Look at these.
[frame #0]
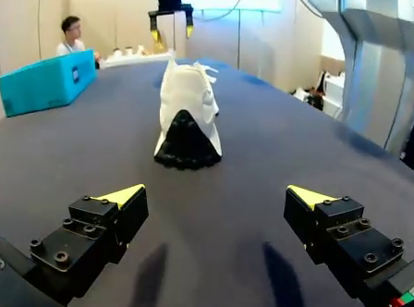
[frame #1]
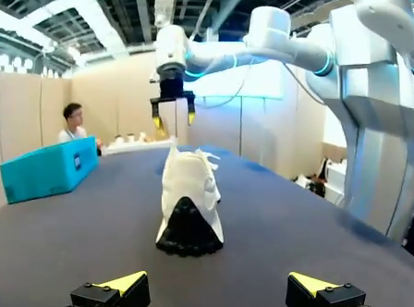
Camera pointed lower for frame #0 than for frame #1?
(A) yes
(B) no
A
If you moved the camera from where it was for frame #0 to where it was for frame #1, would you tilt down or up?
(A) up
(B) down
A
